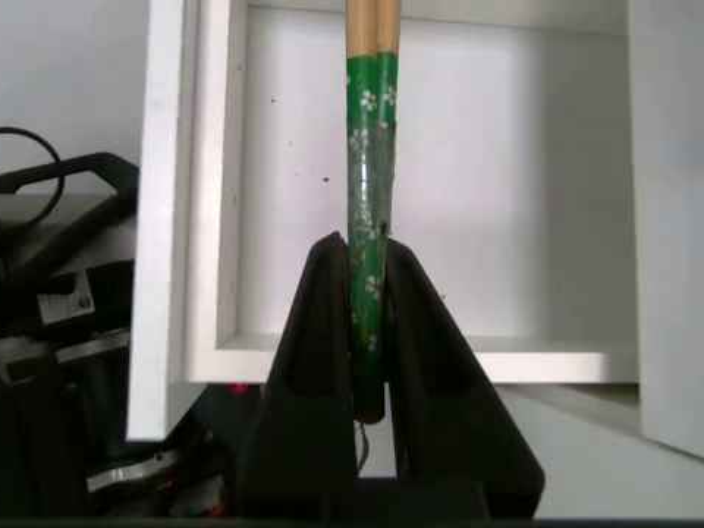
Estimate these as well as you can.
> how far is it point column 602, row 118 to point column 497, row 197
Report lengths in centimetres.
12.4
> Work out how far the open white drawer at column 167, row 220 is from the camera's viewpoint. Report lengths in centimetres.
22.9
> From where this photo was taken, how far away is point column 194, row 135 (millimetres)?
265
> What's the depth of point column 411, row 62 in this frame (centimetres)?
43.3
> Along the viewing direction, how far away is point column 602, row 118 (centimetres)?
44.4
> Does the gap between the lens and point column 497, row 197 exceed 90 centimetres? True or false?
false
